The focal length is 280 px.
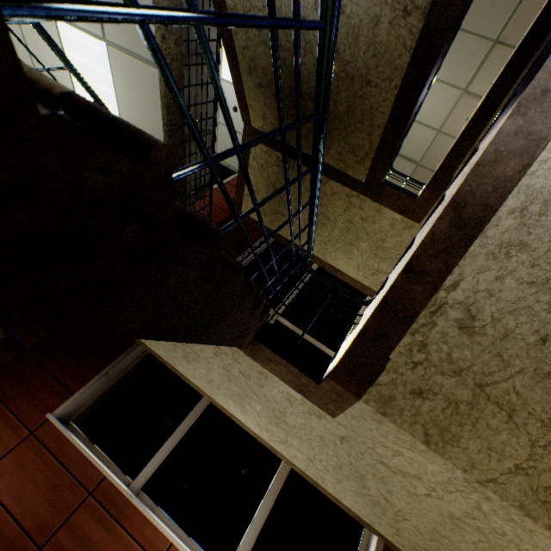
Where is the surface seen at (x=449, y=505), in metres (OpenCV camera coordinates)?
(1.24, 1.64, 1.97)

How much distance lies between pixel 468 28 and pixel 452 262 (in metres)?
8.30

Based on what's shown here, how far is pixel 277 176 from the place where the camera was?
5.33 meters

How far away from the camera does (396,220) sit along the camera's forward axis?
4.58 meters

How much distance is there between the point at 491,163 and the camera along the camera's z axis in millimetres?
1443

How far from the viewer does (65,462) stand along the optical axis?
307 cm

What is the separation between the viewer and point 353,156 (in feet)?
13.4

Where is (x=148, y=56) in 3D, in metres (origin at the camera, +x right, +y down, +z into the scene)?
(-1.50, -2.59, 3.25)

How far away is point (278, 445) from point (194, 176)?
4.53m

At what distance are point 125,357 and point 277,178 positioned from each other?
4013 mm

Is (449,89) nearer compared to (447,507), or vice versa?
(447,507)

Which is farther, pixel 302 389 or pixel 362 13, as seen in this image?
pixel 362 13

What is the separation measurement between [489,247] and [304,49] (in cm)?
302

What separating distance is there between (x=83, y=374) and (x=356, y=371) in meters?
3.68

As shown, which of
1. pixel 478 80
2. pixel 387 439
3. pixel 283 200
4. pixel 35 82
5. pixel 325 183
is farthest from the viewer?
pixel 478 80

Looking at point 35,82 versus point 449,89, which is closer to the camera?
point 35,82

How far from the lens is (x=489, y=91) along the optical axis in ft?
12.2

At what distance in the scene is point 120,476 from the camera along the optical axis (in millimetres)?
3221

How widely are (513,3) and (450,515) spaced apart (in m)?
9.36

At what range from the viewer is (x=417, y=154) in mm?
8406

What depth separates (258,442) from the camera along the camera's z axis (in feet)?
12.4

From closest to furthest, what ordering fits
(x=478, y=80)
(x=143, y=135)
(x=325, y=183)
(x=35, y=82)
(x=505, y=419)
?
(x=143, y=135), (x=35, y=82), (x=505, y=419), (x=325, y=183), (x=478, y=80)

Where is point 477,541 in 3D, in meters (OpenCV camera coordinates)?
(1.50, 1.98, 2.05)
